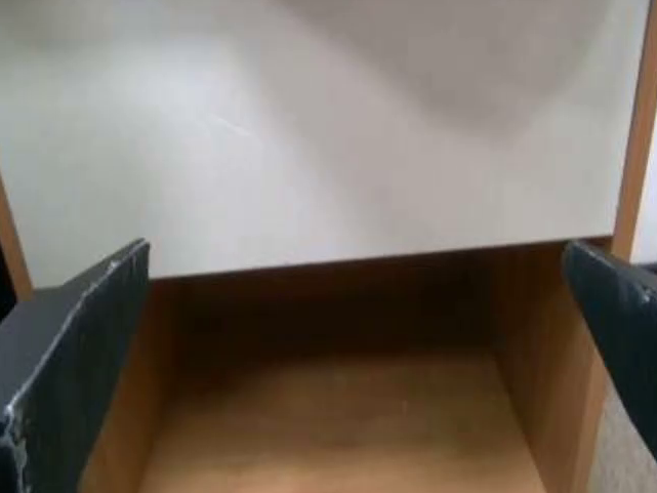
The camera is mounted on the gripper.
Compute the depth of the spot at <257, 347> in camera coordinates. I need it in inches. Tell me briefly.
Roughly 22.7 inches.
Any idea how far the spot at <177, 262> is from the spot at <65, 251> (inches)? Answer in a sentence.
The distance is about 2.6 inches.
What's the depth of the spot at <177, 262> in this frame (inches)? Answer in a sentence.
The camera is 11.4 inches from the spot at <177, 262>.
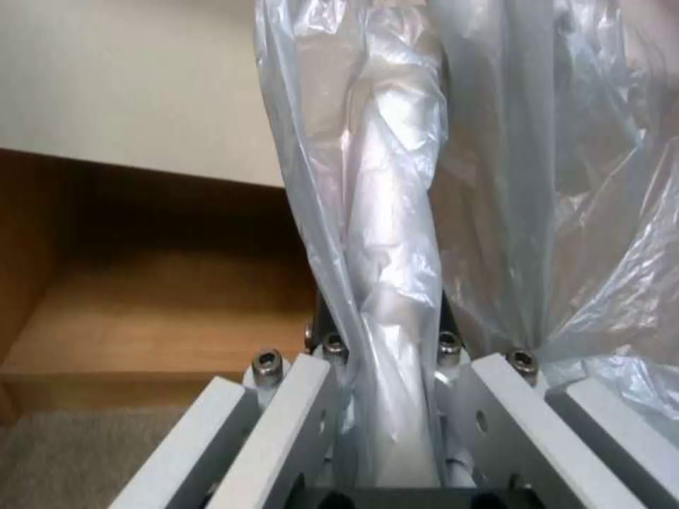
Compute the depth of the spot at <491, 447> in camera coordinates. I need it in inches. Tell me briefly.
Roughly 3.2 inches.
Any idea how far the spot at <78, 223> is from the spot at <255, 251> (inches)? Answer in a sentence.
The distance is about 10.6 inches.
What's the depth of the spot at <255, 251> in this frame (inches)? Answer in a sentence.
The camera is 23.6 inches from the spot at <255, 251>.
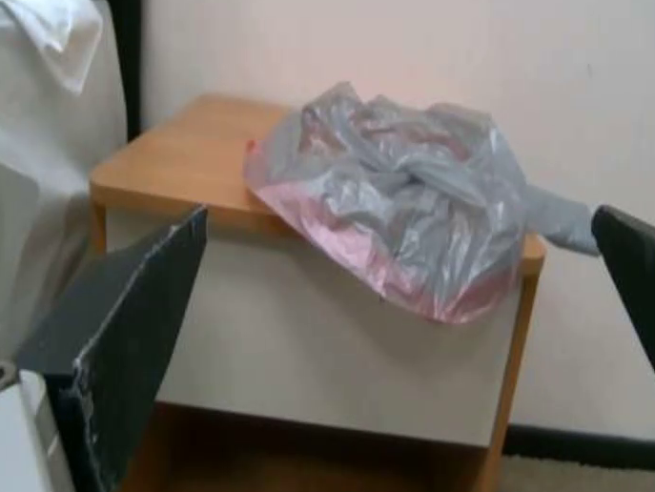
Compute the depth of the spot at <522, 67> in camera coordinates. I need it in inches. Tell me briefly.
Roughly 25.5 inches.
Any idea how far the spot at <471, 279> is from the spot at <531, 19> (inches)? Answer in a sentence.
The distance is about 17.6 inches.
What's the depth of the spot at <471, 279> in this frame (inches)? Answer in a sentence.
The camera is 12.6 inches from the spot at <471, 279>.
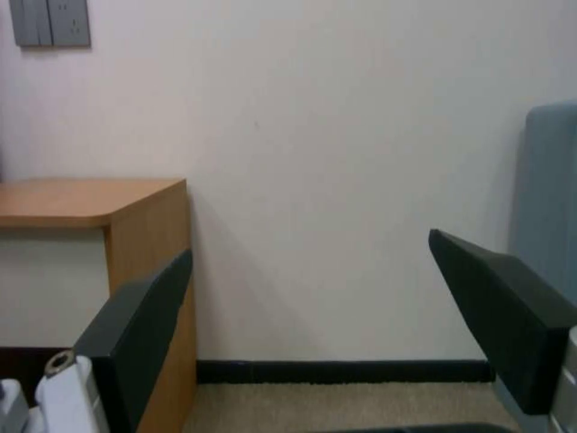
Compute the depth of the spot at <351, 388> in camera coordinates. I need it in inches. Tell me briefly.
Roughly 31.7 inches.
Any idea how far the spot at <298, 76> is from the spot at <382, 123> (inches)? Answer in a sentence.
The distance is about 8.7 inches.
What's the depth of the spot at <6, 314> in this frame (inches)? Answer in a sentence.
The camera is 17.2 inches from the spot at <6, 314>.
